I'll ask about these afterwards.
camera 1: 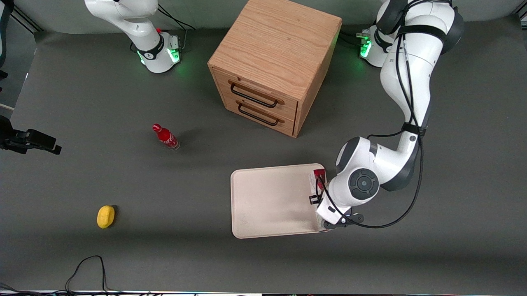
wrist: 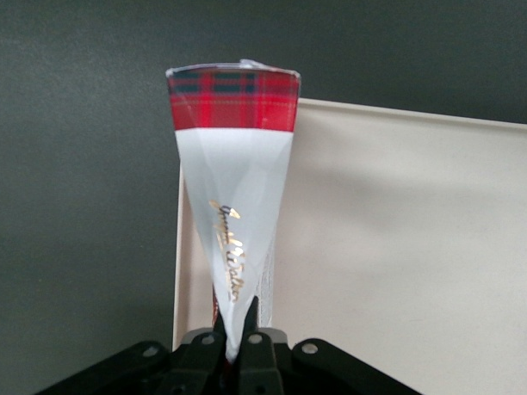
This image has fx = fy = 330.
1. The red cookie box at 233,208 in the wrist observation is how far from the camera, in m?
0.121
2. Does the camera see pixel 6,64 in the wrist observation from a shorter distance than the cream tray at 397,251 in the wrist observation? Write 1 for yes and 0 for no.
1
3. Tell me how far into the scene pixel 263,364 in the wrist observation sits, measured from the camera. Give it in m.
0.097
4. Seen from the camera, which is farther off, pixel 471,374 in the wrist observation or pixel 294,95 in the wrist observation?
pixel 471,374 in the wrist observation
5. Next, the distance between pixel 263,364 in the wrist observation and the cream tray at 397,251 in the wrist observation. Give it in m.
0.189
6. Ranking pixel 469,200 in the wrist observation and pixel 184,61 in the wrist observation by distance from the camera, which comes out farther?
pixel 469,200 in the wrist observation
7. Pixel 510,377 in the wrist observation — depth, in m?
0.290
